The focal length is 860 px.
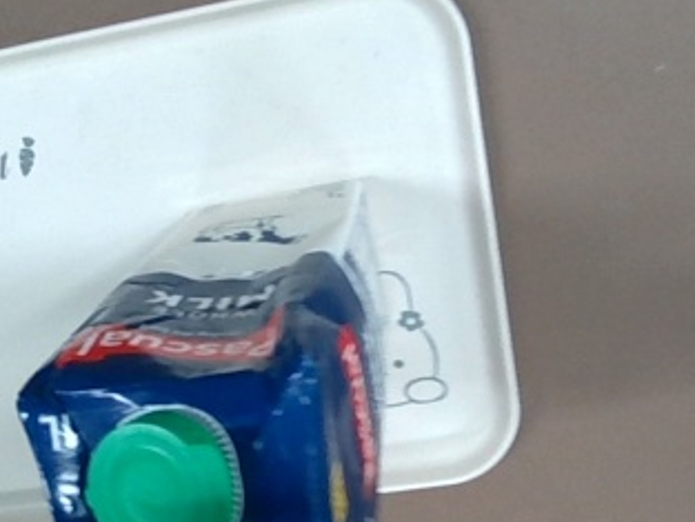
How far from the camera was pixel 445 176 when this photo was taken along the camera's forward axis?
1.175 feet

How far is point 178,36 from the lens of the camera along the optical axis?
1.158 feet

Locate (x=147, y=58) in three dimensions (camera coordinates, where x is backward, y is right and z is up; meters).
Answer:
(-0.355, -0.083, 0.083)

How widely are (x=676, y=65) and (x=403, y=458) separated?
0.200 metres

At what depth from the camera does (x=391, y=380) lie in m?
0.378

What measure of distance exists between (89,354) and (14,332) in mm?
223

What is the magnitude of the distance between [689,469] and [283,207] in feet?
0.706

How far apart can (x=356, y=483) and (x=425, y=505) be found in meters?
0.200

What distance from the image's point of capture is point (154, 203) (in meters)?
0.368

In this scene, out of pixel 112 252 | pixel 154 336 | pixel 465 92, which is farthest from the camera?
pixel 112 252

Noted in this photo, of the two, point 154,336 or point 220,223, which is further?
point 220,223

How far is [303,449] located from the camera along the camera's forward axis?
0.170 metres

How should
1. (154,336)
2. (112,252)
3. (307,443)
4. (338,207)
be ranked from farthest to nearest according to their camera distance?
(112,252)
(338,207)
(154,336)
(307,443)

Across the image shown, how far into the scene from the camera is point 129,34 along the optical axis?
1.162ft

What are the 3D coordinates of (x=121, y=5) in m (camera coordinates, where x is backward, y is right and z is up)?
(-0.356, -0.094, 0.106)

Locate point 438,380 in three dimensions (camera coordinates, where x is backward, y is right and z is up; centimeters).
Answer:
(-37.7, 4.0, -5.3)

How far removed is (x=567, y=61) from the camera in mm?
351

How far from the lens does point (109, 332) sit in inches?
7.80

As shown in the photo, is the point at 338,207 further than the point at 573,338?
No

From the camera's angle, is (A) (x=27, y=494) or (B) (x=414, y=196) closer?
(B) (x=414, y=196)

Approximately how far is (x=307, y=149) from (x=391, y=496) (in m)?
0.163

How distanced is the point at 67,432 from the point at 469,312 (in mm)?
227

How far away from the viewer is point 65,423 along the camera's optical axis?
6.75 inches
